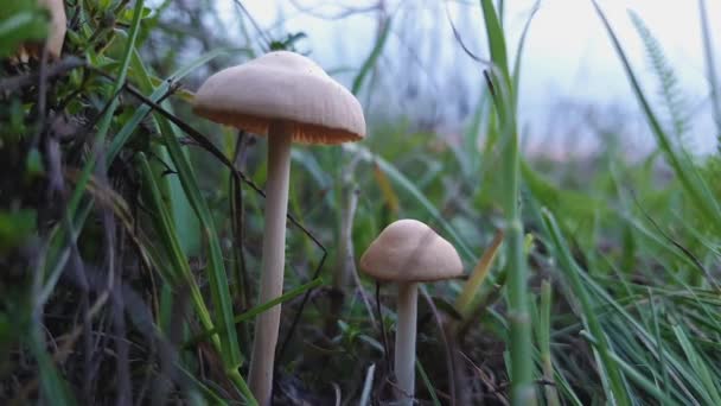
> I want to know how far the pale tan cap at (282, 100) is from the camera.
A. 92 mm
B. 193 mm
B
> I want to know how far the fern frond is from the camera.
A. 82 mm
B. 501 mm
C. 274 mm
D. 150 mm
C
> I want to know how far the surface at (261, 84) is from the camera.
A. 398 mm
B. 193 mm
B
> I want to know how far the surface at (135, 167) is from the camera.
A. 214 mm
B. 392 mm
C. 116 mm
A
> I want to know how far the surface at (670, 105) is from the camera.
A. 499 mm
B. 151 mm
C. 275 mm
C
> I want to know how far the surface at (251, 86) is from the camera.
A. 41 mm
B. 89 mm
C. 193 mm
C
